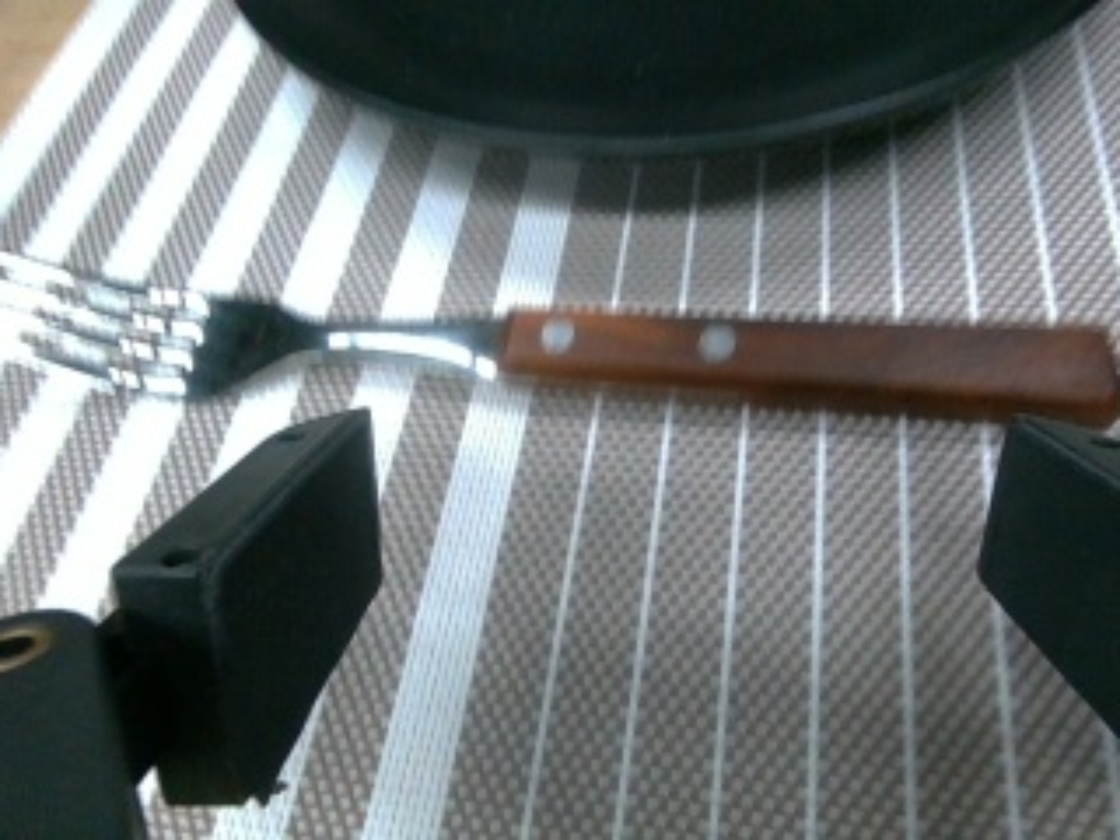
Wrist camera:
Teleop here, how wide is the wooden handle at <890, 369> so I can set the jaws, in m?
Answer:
0.013 m.
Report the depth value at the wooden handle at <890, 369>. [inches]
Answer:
4.6 in.
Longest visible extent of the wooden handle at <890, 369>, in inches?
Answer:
3.7 in.
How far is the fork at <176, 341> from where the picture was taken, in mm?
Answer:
152 mm.
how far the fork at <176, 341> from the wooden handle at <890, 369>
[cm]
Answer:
13.5 cm.
